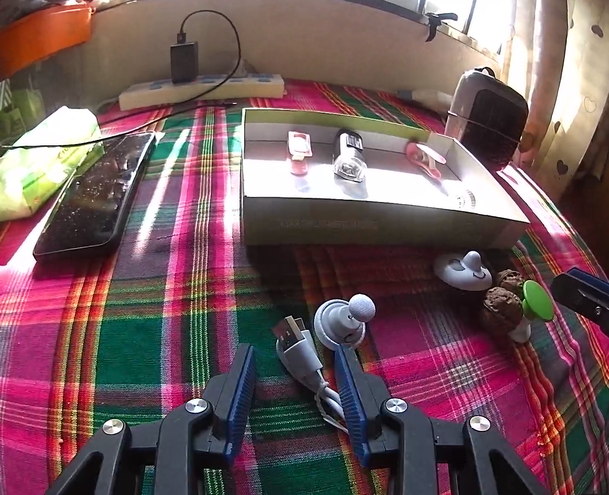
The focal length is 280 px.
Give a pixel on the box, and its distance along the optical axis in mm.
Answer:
[377, 227], 172 mm

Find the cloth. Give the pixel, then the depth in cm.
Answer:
[156, 335], 12.1 cm

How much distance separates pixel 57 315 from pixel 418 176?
12.53 inches

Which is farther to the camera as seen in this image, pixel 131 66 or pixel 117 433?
pixel 131 66

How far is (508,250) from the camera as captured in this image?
0.709 feet

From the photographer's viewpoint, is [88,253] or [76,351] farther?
[88,253]

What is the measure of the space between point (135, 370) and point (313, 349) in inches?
3.35

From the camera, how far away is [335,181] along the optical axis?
231mm

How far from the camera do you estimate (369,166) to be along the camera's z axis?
0.258 metres

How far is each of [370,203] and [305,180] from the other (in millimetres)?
82

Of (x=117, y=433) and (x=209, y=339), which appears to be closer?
(x=117, y=433)

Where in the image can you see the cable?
[303,358]

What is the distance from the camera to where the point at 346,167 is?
229mm

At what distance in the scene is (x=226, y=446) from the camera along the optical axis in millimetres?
61

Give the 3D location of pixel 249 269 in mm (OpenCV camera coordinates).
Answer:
(-31, 12, 157)

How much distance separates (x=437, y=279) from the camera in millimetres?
175

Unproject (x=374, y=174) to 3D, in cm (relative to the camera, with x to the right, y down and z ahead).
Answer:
(6.4, -6.8, 25.1)

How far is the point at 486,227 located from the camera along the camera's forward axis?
0.187 meters

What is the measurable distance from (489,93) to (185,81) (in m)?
0.424

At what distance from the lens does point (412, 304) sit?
15.8cm
